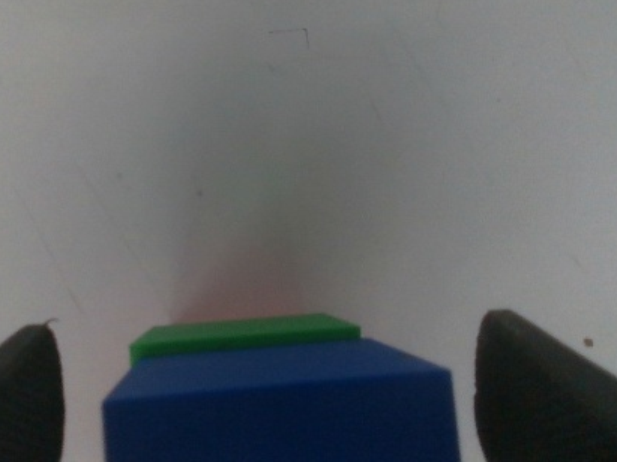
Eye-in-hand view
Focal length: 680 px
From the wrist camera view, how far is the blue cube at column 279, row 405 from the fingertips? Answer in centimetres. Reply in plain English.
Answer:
Straight-line range from the fingertips to the blue cube at column 279, row 405: 1.8 cm.
